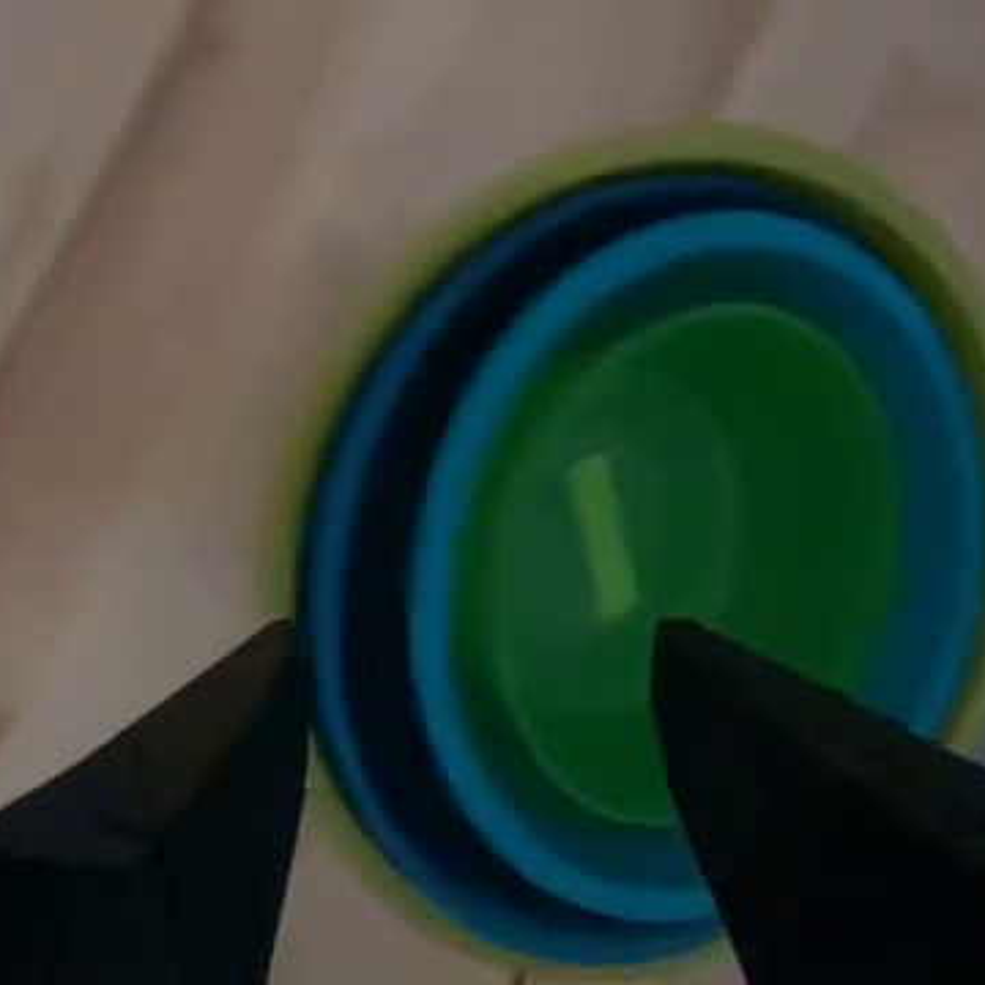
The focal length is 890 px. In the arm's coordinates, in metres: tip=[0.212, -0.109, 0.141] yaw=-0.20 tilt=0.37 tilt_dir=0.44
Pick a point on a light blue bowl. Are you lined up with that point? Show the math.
Light blue bowl: at (452, 518)
Going straight down, the gripper lands at: (372, 563)
Error right in the image ≈ 0.015 m
Error up in the image ≈ 0.008 m
Image right, in the arm's axes = (cos(yaw), sin(yaw)) = (cos(-0.20), sin(-0.20)) = (0.980, -0.199)
Image up, in the arm's axes = (-sin(yaw), cos(yaw)) = (0.199, 0.980)
Move = error right × image right + error up × image up = 0.015 × (0.980, -0.199) + 0.008 × (0.199, 0.980) = (0.016, 0.005) m
Goal = tip + move = (0.212, -0.109) + (0.016, 0.005) = (0.228, -0.104) m
Length of the move = √(0.016² + 0.005²) = 0.017 m
Lined up (within 0.02 m)? 0.017 < 0.02, so yes
